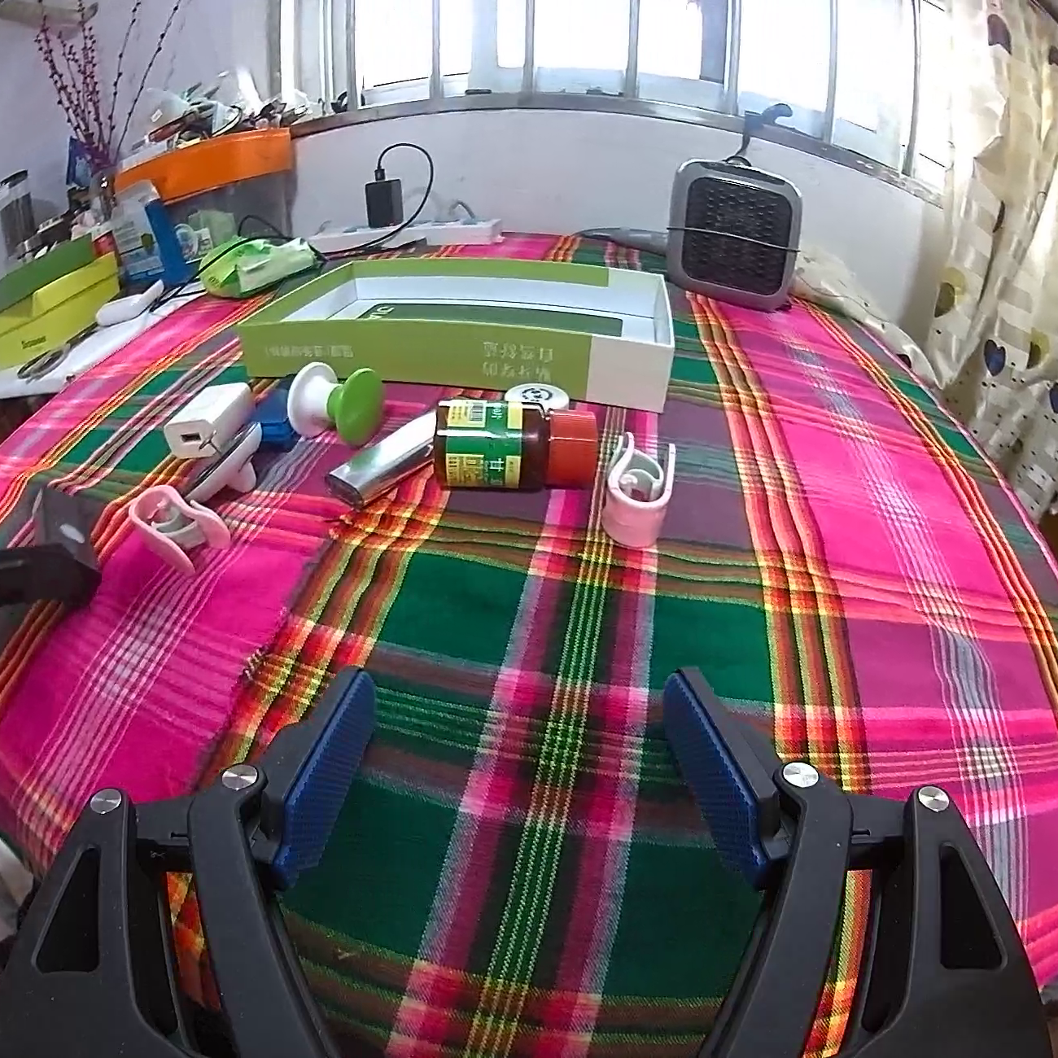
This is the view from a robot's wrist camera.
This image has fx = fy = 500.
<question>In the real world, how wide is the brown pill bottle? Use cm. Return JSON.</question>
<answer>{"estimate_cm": 2.9}</answer>
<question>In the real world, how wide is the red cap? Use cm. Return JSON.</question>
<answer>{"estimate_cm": 1.7}</answer>
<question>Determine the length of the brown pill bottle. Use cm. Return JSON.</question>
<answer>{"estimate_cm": 5.4}</answer>
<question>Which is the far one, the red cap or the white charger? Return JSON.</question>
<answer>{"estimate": "white charger"}</answer>
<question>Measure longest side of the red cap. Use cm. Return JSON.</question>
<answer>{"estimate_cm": 2.6}</answer>
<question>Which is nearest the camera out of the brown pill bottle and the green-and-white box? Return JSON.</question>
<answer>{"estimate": "brown pill bottle"}</answer>
